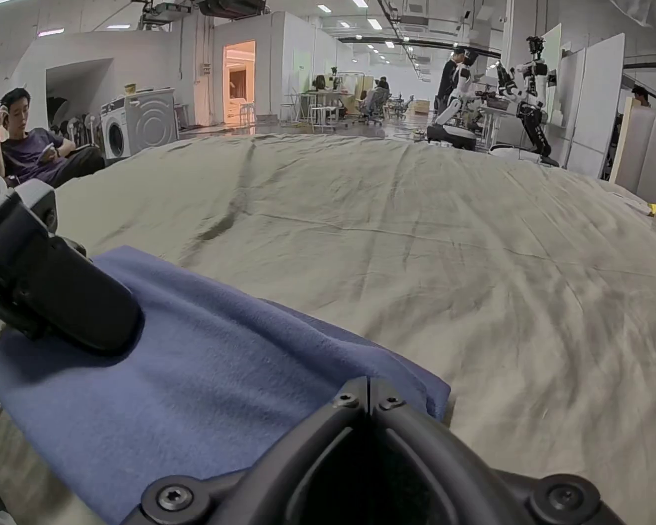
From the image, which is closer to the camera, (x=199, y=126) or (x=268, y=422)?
(x=268, y=422)

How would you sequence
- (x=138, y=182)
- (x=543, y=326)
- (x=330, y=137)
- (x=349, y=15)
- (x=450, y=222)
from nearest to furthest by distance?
(x=543, y=326)
(x=450, y=222)
(x=138, y=182)
(x=330, y=137)
(x=349, y=15)

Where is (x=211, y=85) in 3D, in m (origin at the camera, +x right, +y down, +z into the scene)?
(-3.330, -4.707, 6.324)

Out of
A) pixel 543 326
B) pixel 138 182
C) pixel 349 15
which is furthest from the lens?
pixel 349 15

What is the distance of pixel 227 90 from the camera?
6356mm

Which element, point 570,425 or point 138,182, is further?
point 138,182

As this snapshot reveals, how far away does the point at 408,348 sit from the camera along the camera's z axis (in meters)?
0.162

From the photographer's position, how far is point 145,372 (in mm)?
136

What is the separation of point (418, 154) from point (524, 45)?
19.344 feet

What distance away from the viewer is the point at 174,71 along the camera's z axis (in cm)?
567.9

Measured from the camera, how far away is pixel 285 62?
575.9cm

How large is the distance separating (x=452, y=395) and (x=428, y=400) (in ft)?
0.058

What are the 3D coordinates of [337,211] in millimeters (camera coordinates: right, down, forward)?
(11, -62, 341)

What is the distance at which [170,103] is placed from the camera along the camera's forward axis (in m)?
2.218

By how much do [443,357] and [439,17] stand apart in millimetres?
8366

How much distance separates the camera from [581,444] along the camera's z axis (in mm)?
87

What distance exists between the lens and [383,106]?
5.933m

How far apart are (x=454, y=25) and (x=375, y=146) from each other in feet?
24.930

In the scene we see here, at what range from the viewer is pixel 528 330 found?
0.166 meters

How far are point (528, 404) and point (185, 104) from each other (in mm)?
8305

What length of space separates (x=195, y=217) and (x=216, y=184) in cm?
14.9

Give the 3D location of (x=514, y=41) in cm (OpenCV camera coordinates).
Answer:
(341.2, -436.0, 349.4)

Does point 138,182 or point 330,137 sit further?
point 330,137
